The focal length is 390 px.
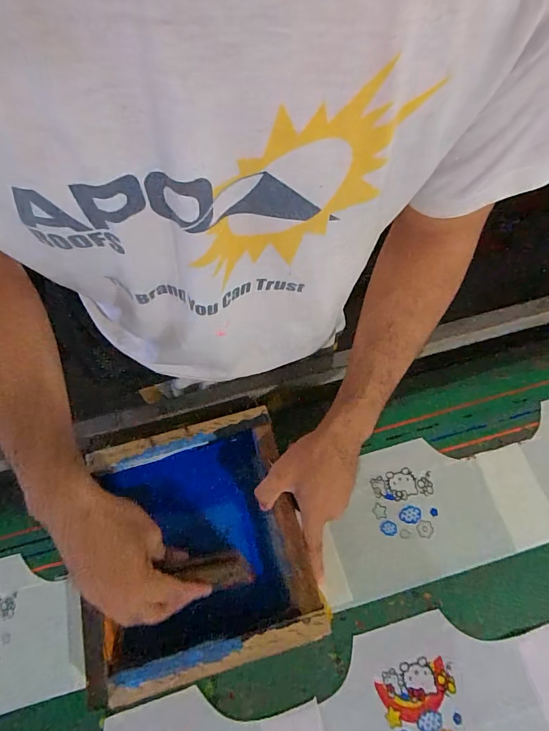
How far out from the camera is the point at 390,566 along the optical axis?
450 mm

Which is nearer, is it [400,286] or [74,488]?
[74,488]

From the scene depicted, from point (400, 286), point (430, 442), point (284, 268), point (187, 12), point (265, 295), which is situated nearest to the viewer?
point (187, 12)

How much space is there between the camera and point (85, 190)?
0.732ft

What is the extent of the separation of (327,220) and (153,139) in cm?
11.8

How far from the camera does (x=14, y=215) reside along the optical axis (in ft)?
0.817

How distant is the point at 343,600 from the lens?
440 millimetres

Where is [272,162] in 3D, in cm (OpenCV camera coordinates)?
(-0.1, -11.6, 22.5)

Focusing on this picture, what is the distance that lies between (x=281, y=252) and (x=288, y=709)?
45.4cm

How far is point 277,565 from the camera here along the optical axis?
1.430 feet

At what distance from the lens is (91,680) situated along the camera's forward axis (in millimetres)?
385

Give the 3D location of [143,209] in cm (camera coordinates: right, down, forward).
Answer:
(-8.2, -9.7, 24.5)

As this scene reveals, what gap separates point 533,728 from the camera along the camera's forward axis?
1.274ft

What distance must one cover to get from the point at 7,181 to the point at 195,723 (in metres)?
0.510

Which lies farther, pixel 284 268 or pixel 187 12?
pixel 284 268

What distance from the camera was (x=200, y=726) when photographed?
0.403 m

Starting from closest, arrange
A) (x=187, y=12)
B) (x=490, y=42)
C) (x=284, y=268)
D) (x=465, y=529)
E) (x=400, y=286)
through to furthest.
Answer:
1. (x=187, y=12)
2. (x=490, y=42)
3. (x=284, y=268)
4. (x=400, y=286)
5. (x=465, y=529)

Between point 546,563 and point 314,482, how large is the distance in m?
0.279

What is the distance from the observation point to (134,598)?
345mm

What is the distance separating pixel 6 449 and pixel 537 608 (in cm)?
55.0

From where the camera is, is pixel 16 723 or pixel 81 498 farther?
pixel 16 723

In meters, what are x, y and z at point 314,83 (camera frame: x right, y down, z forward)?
(0.019, -0.135, 0.188)

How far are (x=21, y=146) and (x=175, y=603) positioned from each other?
0.385m
